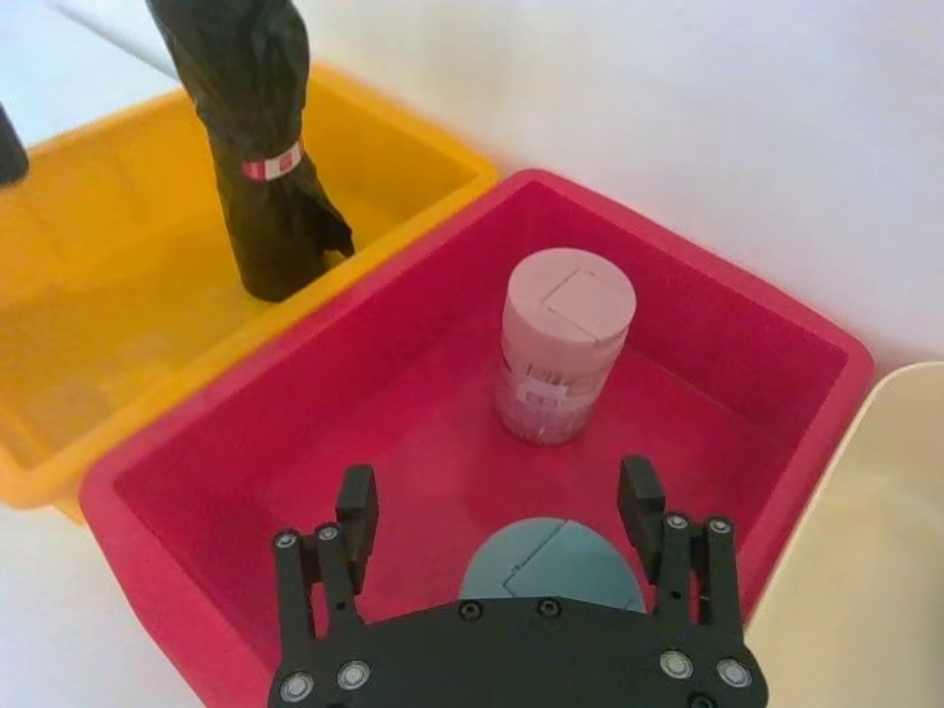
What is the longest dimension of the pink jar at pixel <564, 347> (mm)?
89
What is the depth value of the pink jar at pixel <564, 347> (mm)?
211
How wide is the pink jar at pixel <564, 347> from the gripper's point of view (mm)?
46
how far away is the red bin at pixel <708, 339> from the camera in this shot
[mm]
271
